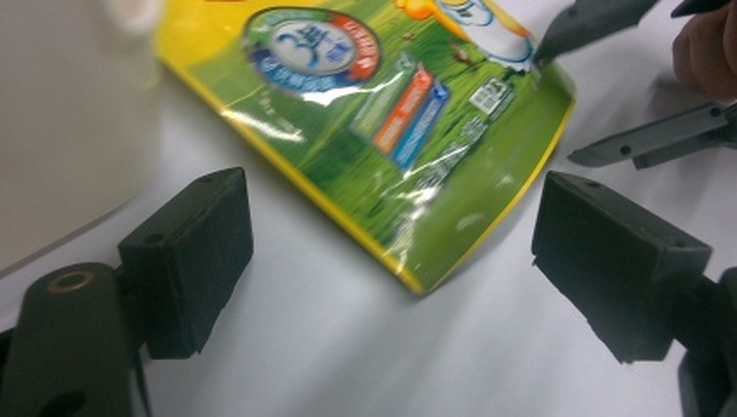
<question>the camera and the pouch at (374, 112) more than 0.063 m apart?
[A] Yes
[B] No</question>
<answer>[A] Yes</answer>
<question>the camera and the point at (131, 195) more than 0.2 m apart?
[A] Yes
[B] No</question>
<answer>[B] No</answer>
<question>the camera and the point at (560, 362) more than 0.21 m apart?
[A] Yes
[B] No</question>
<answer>[B] No</answer>
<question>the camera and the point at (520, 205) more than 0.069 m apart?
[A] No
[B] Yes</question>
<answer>[B] Yes</answer>
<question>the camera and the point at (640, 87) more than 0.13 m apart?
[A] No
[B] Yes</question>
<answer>[B] Yes</answer>
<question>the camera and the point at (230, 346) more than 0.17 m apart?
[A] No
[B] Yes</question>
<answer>[A] No</answer>
